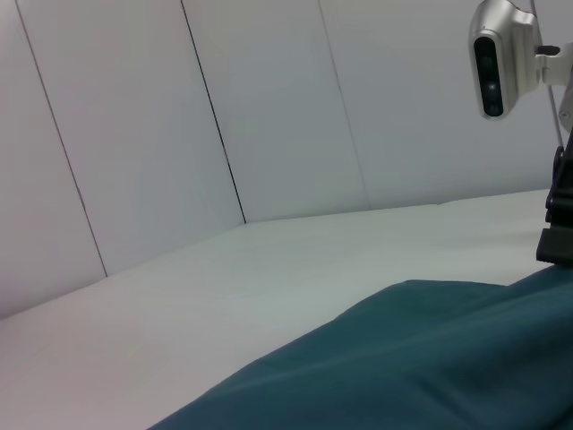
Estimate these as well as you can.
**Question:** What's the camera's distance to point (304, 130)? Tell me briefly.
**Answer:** 118.2 cm, roughly.

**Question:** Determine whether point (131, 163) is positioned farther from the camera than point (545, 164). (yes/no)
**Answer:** Yes.

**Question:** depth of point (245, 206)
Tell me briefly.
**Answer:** 137.2 cm, roughly.

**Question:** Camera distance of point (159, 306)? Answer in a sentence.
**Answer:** I'd say 78.3 cm.

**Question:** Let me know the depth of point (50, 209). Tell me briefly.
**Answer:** Around 109.3 cm.

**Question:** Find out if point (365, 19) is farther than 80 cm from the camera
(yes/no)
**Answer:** Yes.

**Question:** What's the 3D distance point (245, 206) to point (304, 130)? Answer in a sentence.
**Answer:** They're about 28.6 cm apart.

